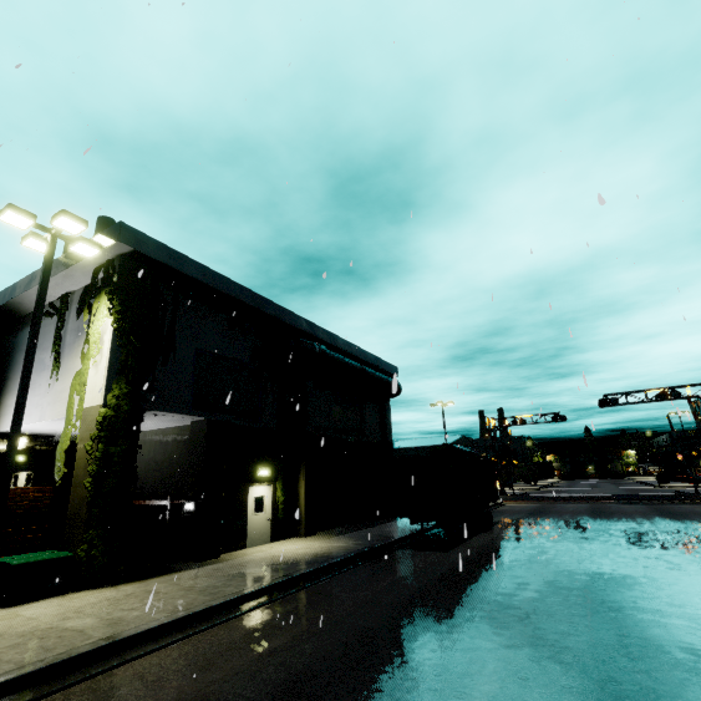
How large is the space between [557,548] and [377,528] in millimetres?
8705

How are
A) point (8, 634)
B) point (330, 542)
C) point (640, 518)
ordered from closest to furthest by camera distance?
point (8, 634)
point (330, 542)
point (640, 518)

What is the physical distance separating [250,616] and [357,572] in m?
4.67

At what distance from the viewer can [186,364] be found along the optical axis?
15.0 m

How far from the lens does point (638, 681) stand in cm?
550

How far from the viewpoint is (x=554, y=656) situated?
249 inches

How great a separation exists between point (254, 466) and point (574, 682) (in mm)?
13715

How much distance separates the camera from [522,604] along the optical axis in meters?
8.88

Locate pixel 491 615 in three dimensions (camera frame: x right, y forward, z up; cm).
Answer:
(293, 823, -556)

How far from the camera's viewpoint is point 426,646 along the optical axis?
6812 mm

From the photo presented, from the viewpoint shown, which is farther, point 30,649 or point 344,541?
point 344,541

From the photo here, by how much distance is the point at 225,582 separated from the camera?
10.6m

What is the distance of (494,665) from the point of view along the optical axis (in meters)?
6.08

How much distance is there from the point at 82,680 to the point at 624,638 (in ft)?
29.4

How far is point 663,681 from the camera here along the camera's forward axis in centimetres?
549

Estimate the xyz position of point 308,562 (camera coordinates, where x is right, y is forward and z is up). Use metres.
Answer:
(-1.41, 12.85, -6.98)

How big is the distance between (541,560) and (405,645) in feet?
27.7

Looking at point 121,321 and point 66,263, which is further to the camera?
point 66,263

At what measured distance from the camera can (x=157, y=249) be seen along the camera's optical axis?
13.6 m

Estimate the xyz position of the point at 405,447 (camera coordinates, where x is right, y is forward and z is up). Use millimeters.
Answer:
(10511, 77038, -19046)

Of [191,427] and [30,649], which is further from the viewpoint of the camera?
[191,427]

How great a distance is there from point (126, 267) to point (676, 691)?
1578cm

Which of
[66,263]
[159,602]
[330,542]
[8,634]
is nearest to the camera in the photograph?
[8,634]
